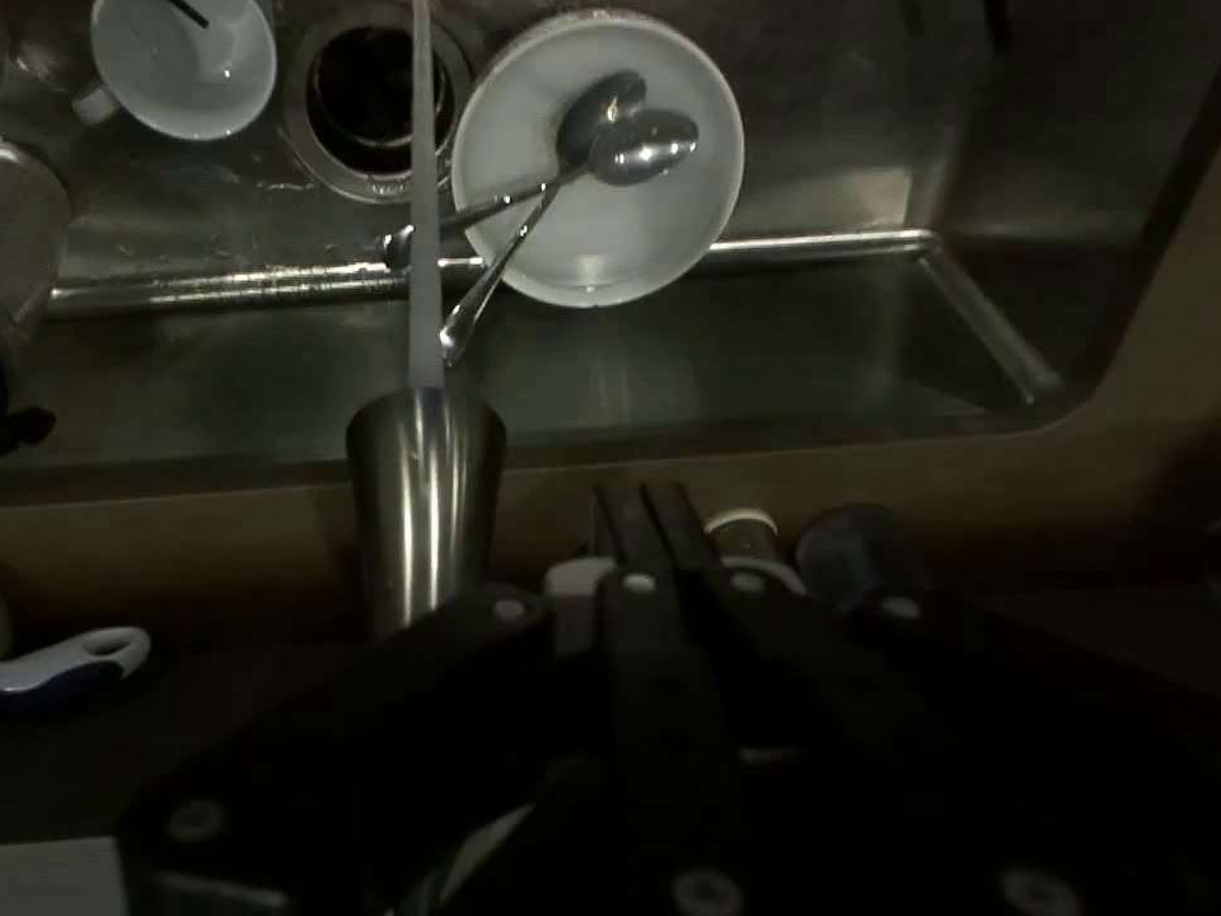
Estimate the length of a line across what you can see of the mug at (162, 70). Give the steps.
Actual span ≈ 9.6 cm
Edge pixels: (98, 70), (275, 70)
Apparent span = 275 - 98 = 177 px
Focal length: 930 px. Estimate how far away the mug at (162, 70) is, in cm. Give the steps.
Distance from the camera = focal length × actual span / apparent span = 930 × 9.6 / 177 = 50.4 cm
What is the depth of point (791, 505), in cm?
52.2
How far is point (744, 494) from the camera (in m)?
0.52
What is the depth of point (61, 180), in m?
0.60
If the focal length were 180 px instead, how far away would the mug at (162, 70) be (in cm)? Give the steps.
Distance from the camera = focal length × actual span / apparent span = 180 × 9.6 / 177 = 9.8 cm
